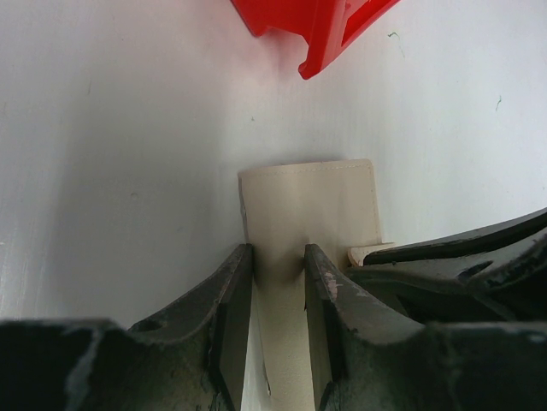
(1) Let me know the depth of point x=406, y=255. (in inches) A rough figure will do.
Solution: around 5 inches
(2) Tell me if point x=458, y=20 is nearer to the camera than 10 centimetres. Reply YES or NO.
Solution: NO
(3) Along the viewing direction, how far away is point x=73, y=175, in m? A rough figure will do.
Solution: around 0.12 metres
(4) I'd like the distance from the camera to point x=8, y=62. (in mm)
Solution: around 112 millimetres
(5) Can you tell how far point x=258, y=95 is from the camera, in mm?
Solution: around 161 millimetres
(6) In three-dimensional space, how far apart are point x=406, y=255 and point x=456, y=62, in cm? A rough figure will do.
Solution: around 19 centimetres
